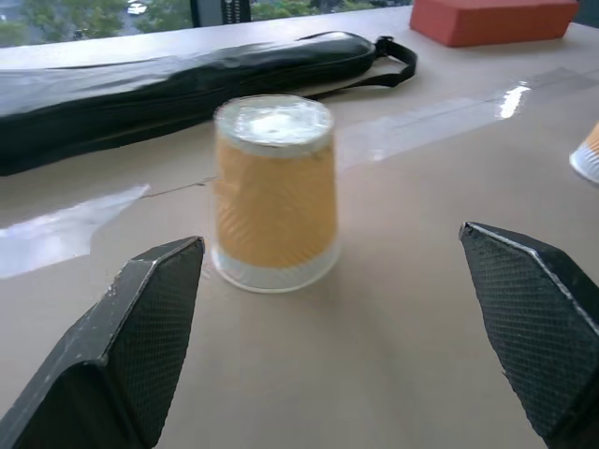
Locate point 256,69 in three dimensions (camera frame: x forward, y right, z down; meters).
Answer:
(0.350, -0.041, -0.149)

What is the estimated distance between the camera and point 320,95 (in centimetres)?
39.6

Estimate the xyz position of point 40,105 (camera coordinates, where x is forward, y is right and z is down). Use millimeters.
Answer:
(259, -184, -86)

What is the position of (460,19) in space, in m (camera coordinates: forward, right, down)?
(0.518, 0.228, -0.293)

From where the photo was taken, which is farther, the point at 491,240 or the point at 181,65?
the point at 181,65

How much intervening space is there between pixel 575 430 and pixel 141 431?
75 mm

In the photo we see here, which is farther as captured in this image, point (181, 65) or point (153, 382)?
point (181, 65)

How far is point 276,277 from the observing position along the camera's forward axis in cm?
19.0

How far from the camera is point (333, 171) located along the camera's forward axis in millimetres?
179

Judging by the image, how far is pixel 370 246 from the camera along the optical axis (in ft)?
0.710

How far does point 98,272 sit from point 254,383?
106 millimetres

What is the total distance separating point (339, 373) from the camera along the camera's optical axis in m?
0.155

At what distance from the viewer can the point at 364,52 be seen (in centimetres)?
42.7

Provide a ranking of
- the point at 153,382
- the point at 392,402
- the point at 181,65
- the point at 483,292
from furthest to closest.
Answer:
the point at 181,65
the point at 392,402
the point at 483,292
the point at 153,382

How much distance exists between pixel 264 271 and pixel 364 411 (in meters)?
0.081

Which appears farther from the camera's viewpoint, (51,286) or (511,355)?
(51,286)

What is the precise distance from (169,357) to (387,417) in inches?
3.90

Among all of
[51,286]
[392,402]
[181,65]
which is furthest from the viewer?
[181,65]

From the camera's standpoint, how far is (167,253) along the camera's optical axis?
0.080 m

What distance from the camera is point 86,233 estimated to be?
0.710 feet

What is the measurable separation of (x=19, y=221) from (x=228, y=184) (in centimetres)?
14.8

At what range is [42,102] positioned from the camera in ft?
0.868

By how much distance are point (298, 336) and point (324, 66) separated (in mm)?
323
